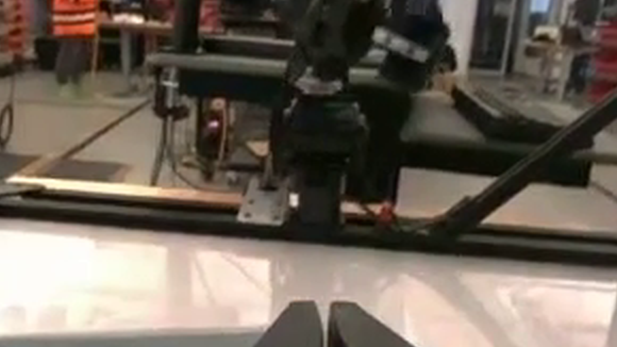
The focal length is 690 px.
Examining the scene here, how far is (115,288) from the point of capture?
23.58 inches

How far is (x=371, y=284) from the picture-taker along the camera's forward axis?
670 mm

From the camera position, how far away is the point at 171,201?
2.709 ft

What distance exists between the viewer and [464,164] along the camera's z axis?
1086mm

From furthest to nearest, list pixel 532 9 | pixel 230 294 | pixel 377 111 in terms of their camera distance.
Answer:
pixel 532 9, pixel 377 111, pixel 230 294

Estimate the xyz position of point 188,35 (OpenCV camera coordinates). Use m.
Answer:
(-0.209, -0.237, 1.188)

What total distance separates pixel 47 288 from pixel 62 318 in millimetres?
62

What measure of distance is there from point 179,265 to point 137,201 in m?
0.18

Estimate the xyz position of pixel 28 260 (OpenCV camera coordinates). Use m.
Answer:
(-0.269, 0.084, 0.640)

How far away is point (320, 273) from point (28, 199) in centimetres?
36.4

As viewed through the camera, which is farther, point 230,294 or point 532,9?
point 532,9

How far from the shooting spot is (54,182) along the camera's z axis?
86.5 centimetres

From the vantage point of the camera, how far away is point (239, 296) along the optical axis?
610mm

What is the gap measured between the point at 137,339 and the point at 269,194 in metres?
0.38

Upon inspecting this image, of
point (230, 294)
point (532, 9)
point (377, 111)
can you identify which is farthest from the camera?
point (532, 9)

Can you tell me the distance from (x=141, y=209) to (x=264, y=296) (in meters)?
0.25

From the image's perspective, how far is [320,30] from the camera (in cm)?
56.5

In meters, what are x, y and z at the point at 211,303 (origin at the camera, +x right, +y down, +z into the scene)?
(-0.085, 0.113, 0.588)

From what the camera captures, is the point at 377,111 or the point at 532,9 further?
the point at 532,9

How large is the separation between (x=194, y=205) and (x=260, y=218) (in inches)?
3.83

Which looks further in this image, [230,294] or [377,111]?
[377,111]

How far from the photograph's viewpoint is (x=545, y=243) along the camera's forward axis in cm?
80.5

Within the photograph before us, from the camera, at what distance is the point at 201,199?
2.742 feet
